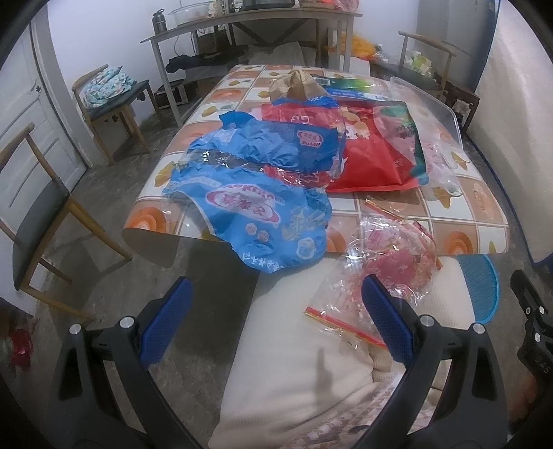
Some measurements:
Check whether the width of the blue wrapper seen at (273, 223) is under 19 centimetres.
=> yep
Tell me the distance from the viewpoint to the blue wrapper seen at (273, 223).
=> 22.3 centimetres
